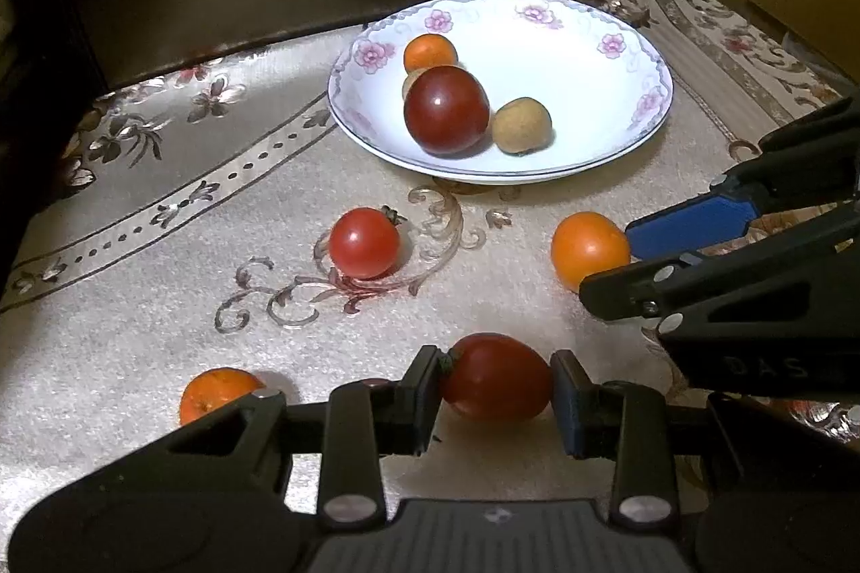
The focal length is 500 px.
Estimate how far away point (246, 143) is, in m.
0.257
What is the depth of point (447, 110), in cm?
21.4
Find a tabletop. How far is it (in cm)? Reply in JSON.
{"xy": [156, 315], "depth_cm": 18.4}
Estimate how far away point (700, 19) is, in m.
0.355
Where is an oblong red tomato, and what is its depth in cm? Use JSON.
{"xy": [496, 376], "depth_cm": 13.2}
